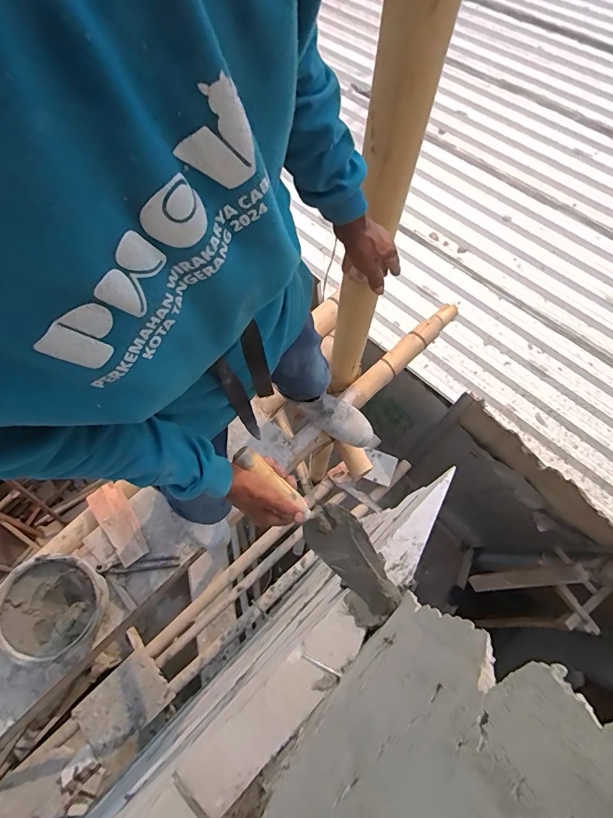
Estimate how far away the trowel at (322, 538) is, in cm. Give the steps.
Opposite edges: (246, 447), (392, 612)
Physical size ≈ 32.0 cm
Size in pixels = sqrt((392 - 246)^2 + (612 - 447)^2) = 220 px
Focal length ≈ 430 px
Depth = focal length * physical size / size in pixels = 430 * 32.0 / 220 = 62.5 cm
